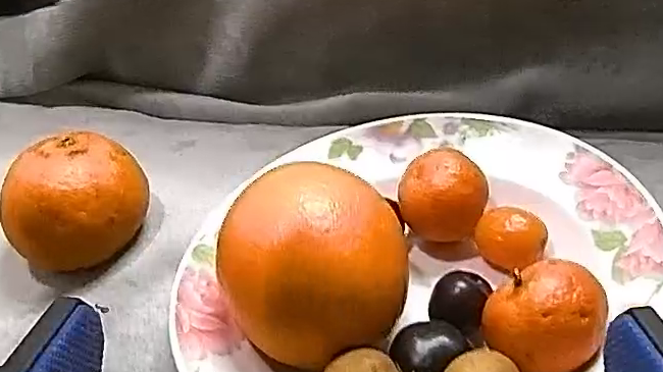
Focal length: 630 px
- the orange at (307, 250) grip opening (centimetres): 6
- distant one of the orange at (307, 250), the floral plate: floral plate
